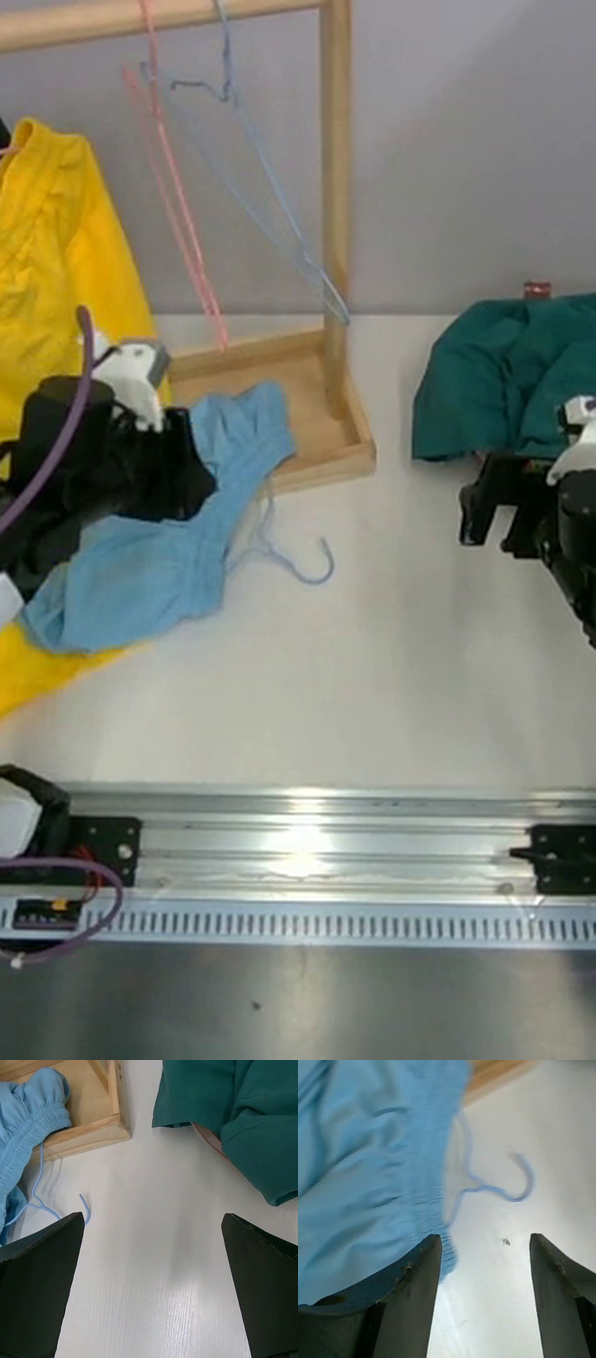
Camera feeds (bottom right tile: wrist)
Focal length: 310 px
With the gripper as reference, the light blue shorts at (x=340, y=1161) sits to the left.
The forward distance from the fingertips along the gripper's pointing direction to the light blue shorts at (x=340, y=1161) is 14.6 centimeters.
